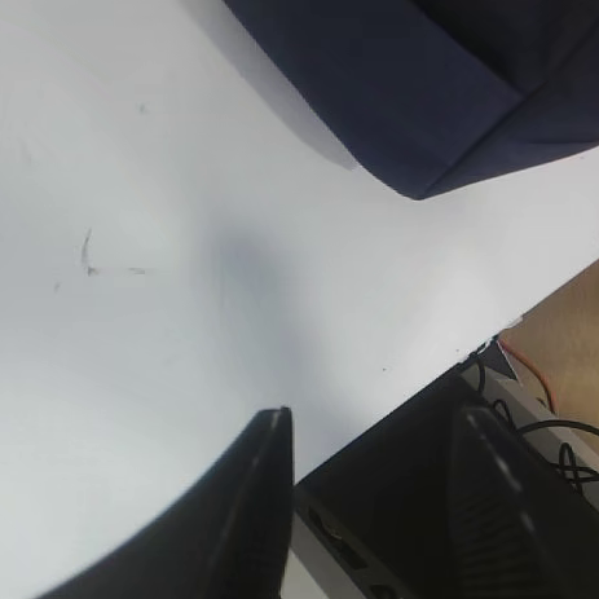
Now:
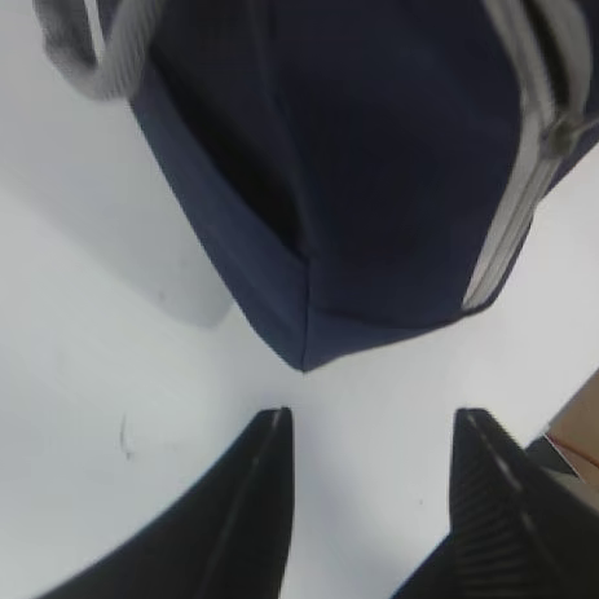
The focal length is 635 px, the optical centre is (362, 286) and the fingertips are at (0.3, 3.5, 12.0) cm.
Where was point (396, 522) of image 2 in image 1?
[356, 384]
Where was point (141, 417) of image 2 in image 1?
[108, 234]
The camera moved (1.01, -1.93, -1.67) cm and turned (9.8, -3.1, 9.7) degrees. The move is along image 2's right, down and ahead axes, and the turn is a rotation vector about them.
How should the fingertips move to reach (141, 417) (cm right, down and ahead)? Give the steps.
Match in image 1: (108, 234)
Lens distortion: small
With the camera's turn undone = (108, 234) rotated by (-9.8, 3.1, -9.7) degrees = (150, 383)
Disparity in y = 383 − 417 = -34 px
Pixels from centre = 383 − 286 = 97 px
Depth = (focal length × move down − pixels from centre × move ahead) ÷ disparity = (635 × (-1.93) − 97 × (-1.67)) ÷ (-34) = (-1225.55 − (-161.99)) ÷ (-34) = -1063.56 ÷ (-34) = 31.3 cm
Right of the camera = (x − centre x) × depth ÷ focal length = (141 − 362) × 31.3 ÷ 635 = -10.9 cm
Down from the camera = (y − centre y) × depth ÷ focal length = (417 − 286) × 31.3 ÷ 635 = 6.5 cm
Offset = (right, down, depth) − fingertips = (-10.9, 6.5, 31.3) − (0.3, 3.5, 12.0) = (-11.2, 3.0, 19.3) cm
Between the fingers? no
